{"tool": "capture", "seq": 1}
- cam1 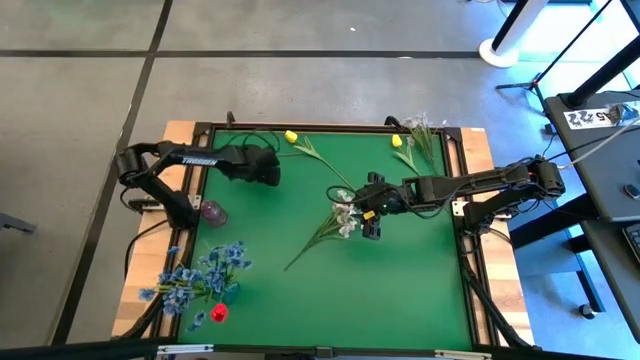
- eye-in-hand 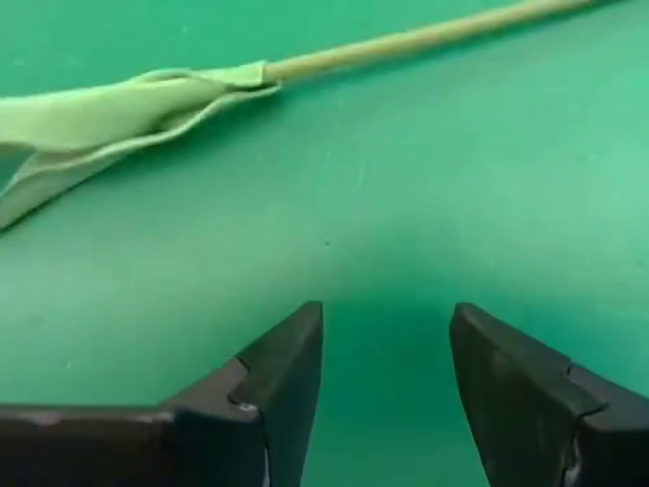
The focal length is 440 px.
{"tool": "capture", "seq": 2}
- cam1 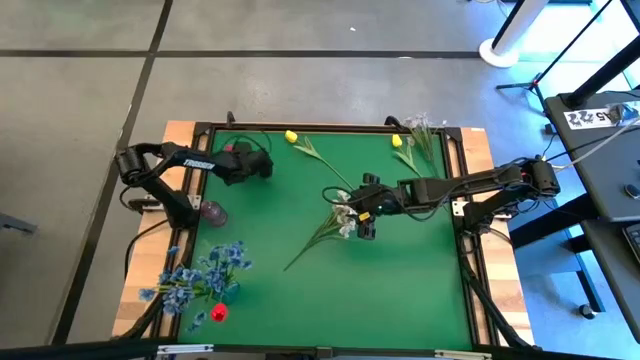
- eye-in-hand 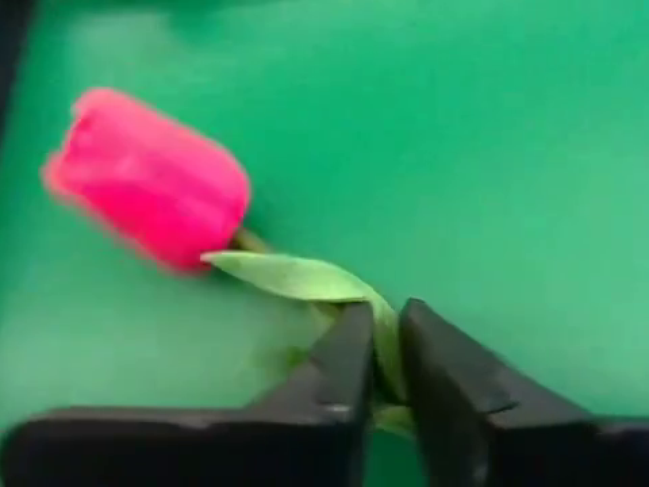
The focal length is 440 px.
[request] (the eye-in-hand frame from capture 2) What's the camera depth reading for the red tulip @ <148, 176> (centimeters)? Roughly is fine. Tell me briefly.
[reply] I'd say 9 centimetres.
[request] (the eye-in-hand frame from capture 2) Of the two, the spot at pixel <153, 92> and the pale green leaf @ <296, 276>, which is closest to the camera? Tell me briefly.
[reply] Going with the pale green leaf @ <296, 276>.
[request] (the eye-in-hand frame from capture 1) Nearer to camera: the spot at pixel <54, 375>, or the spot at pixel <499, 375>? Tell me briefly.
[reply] The spot at pixel <499, 375> is nearer the lens.
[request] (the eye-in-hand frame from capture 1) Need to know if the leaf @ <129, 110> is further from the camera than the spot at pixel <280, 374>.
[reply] yes
